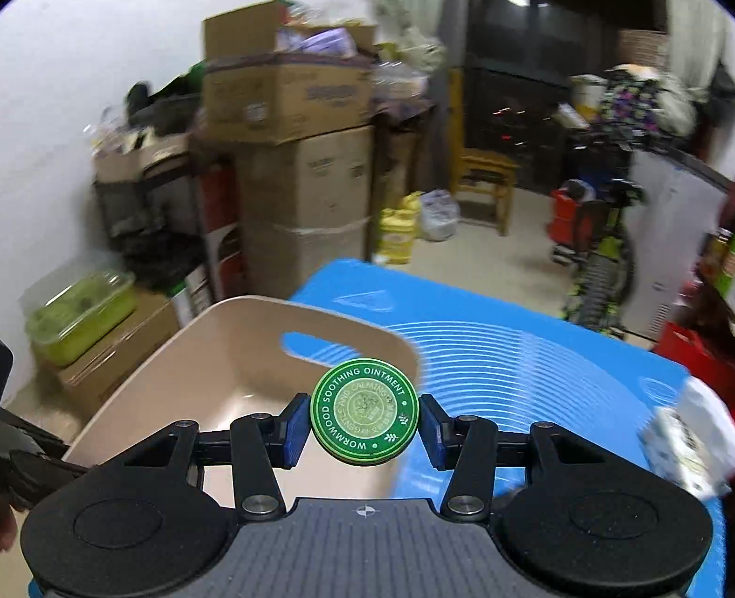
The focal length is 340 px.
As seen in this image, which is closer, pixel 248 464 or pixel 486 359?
pixel 248 464

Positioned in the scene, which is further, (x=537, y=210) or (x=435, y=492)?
(x=537, y=210)

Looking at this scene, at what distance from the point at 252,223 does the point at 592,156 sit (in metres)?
1.281

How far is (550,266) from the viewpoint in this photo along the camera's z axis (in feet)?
5.541

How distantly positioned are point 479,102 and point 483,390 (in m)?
3.009

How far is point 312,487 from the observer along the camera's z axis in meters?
0.277

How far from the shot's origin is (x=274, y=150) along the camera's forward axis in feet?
2.807

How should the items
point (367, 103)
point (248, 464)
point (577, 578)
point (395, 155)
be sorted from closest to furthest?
point (577, 578) < point (248, 464) < point (367, 103) < point (395, 155)

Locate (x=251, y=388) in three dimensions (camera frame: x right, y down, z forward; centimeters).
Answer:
(-12.8, 9.8, 36.0)

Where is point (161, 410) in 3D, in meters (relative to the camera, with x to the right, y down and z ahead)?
(-0.187, 0.098, 0.264)

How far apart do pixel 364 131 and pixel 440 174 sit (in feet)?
3.777

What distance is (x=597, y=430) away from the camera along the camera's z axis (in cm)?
33.1

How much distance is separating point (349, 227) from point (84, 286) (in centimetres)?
87.8

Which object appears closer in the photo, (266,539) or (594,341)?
(266,539)

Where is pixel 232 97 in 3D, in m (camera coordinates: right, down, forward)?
(-0.336, -0.515, 0.728)

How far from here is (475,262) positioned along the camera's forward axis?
165.7 cm

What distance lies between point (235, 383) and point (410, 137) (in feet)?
4.969

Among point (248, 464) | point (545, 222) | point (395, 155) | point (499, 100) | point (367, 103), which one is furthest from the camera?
point (499, 100)

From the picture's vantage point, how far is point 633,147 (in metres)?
0.937

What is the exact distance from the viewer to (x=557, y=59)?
2060mm

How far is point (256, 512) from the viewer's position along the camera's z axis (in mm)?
53

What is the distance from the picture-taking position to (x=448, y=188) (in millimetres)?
1969

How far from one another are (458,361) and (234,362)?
269mm
